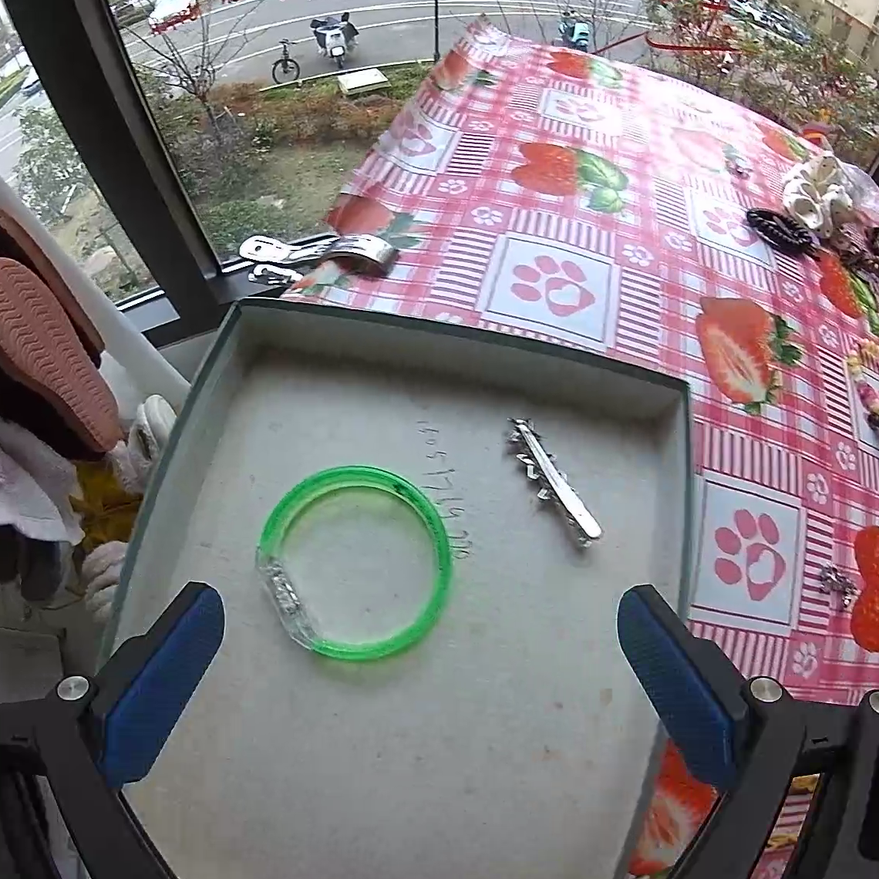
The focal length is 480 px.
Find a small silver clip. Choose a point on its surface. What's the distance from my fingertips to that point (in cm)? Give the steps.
Where the fingertips would meet: pixel (419, 574), depth: about 13.1 cm
Small silver clip: pixel (540, 468), depth: about 19.5 cm
Ahead = object depth - fingertip depth = 19.5 - 13.1 = 6.4 cm
Right of the fingertips: about 5.1 cm
Down from the fingertips: about -2.7 cm
Distance = sqrt(ahead^2 + right^2 + down^2) = sqrt(6.4^2 + 5.1^2 + (-2.7)^2) = 8.6 cm
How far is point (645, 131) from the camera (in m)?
0.324
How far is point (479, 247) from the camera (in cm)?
26.0
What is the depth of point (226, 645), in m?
0.175
